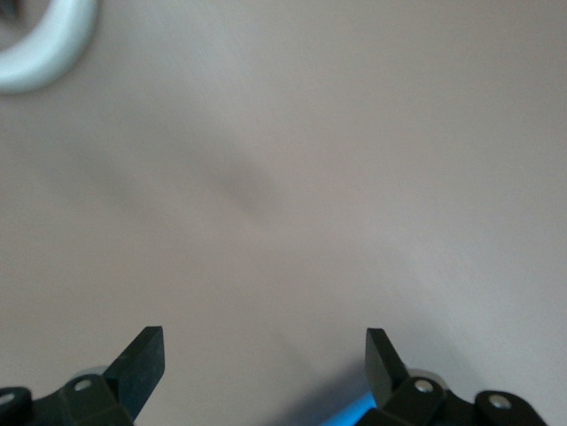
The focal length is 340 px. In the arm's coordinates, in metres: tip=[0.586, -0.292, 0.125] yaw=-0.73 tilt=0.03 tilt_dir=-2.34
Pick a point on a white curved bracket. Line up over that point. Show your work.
White curved bracket: pixel (30, 64)
Where the gripper would land: (274, 272)
Gap right in the picture ≈ -0.173 m
Gap up in the picture ≈ 0.165 m
Picture right, in the arm's axes = (cos(yaw), sin(yaw)) = (cos(-0.73), sin(-0.73)) = (0.745, -0.667)
Picture up, in the arm's axes = (-sin(yaw), cos(yaw)) = (0.667, 0.745)
Move = gap right × picture right + gap up × picture up = -0.173 × (0.745, -0.667) + 0.165 × (0.667, 0.745) = (-0.019, 0.238) m
Goal = tip + move = (0.586, -0.292) + (-0.019, 0.238) = (0.567, -0.054) m
Length of the move = √((-0.019)² + 0.238²) = 0.239 m
Already lined up (within 0.02 m)? 0.239 ≥ 0.02, so no
